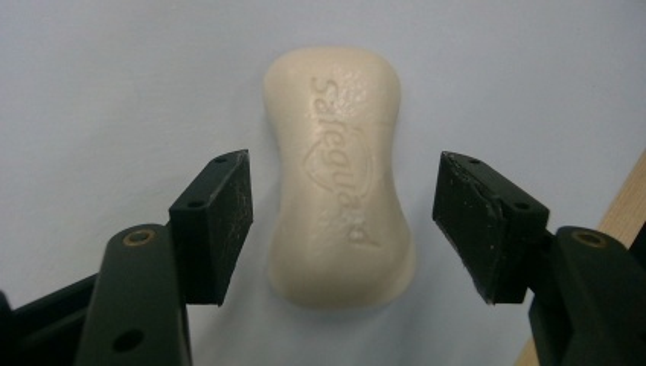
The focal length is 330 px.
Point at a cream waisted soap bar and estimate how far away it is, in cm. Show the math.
Location: (340, 179)
Endpoints: (336, 47), (343, 306)
Apparent size = √((343 − 336)² + (306 − 47)²) = 259 px
True size ≈ 9.0 cm
Distance from the camera = focal length × true size ÷ apparent size = 330 × 9.0 ÷ 259 = 11.5 cm
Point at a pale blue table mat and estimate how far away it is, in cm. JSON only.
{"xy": [115, 92], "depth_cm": 13.5}
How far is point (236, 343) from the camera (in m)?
0.125
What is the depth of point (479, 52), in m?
0.159
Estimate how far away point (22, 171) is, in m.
0.126
